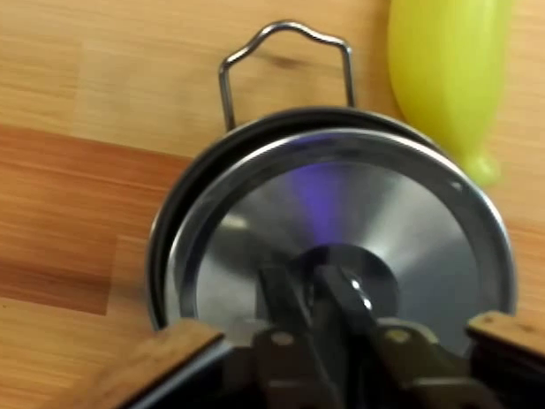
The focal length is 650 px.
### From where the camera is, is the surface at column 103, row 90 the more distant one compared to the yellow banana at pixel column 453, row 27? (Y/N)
Y

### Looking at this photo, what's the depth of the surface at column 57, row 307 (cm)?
23.0 cm.

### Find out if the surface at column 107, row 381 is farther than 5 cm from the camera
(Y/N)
Y

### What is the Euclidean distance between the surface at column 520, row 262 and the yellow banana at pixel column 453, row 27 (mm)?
Somewhere around 93 mm.

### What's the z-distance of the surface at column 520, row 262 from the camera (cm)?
Close to 23.5 cm.

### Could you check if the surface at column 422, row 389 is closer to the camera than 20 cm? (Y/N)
Y

